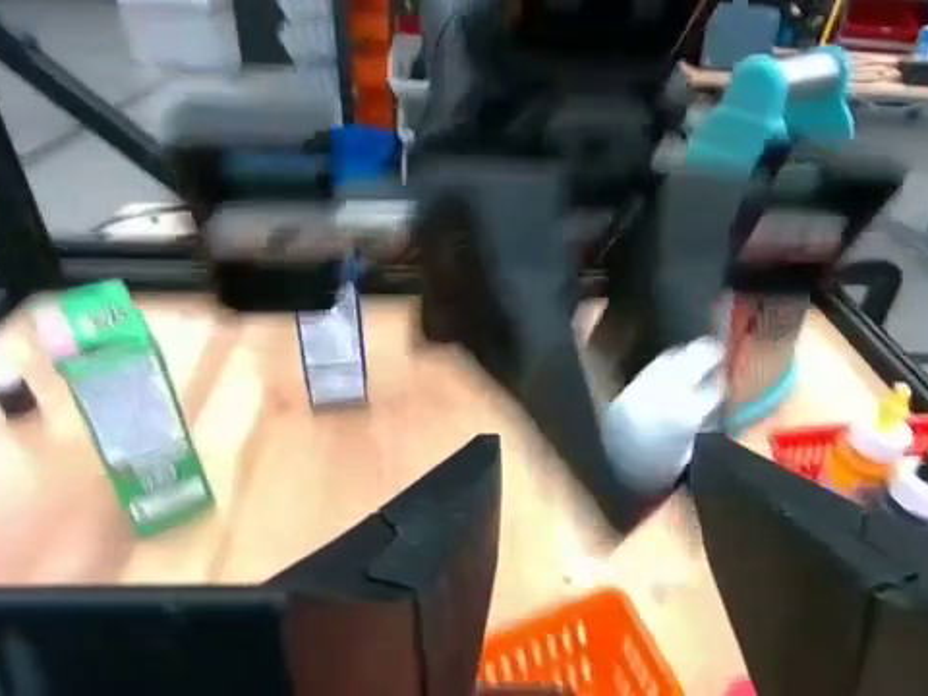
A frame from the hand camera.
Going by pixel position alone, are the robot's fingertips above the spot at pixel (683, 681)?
yes
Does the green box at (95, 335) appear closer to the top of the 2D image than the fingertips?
yes
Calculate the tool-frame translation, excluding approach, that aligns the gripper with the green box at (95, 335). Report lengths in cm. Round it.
left by 22 centimeters / down by 4 centimeters
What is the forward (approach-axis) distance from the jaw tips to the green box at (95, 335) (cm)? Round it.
~19 centimeters
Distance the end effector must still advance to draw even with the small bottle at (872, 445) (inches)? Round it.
~8 inches
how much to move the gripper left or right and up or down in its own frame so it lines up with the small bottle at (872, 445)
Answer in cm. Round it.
right by 16 centimeters / down by 10 centimeters
